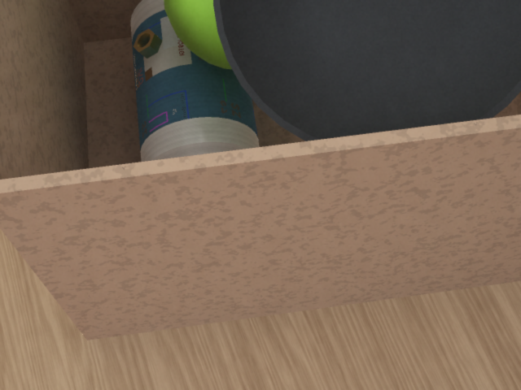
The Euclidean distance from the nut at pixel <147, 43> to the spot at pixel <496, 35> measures 180 millimeters.
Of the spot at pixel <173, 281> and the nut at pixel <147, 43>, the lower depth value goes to the spot at pixel <173, 281>.
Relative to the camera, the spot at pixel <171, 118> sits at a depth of 384 millimeters.
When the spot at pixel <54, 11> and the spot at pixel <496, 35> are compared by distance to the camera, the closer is the spot at pixel <496, 35>.
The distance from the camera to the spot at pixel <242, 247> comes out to 316 millimeters.
